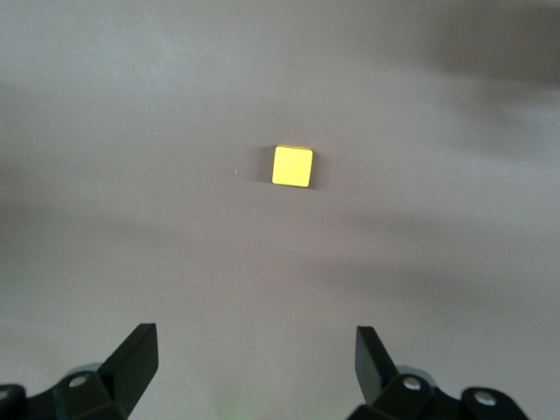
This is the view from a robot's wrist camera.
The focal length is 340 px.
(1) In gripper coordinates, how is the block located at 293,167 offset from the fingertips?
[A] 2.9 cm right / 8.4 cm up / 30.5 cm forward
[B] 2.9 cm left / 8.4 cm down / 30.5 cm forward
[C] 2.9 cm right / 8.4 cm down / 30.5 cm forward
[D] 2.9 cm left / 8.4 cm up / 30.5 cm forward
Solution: A
